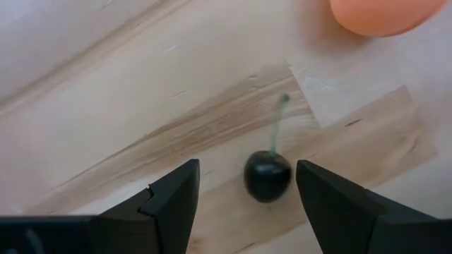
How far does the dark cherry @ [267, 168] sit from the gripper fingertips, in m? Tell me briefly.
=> Estimated at 0.029 metres.
